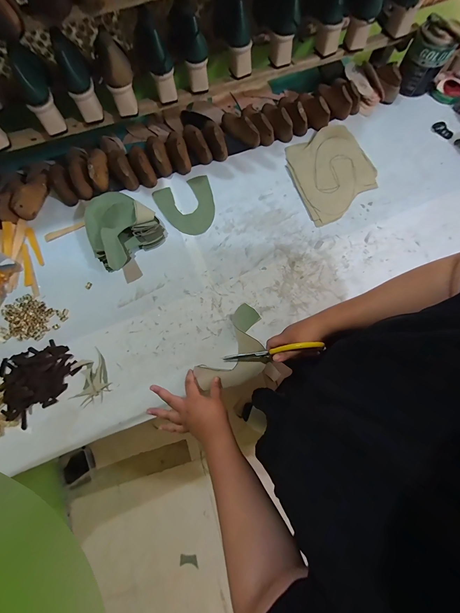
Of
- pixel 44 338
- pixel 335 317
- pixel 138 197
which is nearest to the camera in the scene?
pixel 335 317

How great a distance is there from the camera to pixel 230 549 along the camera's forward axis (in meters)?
0.35

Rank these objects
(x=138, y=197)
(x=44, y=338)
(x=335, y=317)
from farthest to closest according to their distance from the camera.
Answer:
(x=138, y=197) → (x=44, y=338) → (x=335, y=317)

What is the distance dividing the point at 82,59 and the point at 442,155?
94.3cm

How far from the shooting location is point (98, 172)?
0.66 metres

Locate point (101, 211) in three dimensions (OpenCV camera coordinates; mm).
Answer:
(-305, -225, 597)

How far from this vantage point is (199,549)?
3.836 feet

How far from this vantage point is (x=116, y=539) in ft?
3.70

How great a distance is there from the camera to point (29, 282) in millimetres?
632

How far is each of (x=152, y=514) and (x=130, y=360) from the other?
41.48 inches

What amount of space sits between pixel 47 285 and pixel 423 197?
101.3 centimetres

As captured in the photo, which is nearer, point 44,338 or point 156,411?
point 156,411

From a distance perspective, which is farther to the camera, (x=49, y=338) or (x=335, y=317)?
(x=49, y=338)

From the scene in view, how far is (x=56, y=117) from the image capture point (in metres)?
0.58

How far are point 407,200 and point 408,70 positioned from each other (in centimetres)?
39.9

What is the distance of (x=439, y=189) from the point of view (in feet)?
2.23

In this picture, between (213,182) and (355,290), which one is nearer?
(355,290)

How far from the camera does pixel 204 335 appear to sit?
588 millimetres

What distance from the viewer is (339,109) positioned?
2.352 feet

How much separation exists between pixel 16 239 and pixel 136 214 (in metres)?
0.33

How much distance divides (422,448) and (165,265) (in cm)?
60.3

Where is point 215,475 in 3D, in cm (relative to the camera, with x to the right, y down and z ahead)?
(-2.4, 28.4, 42.1)

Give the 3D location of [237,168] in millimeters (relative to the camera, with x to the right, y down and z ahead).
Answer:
(20, -384, 699)
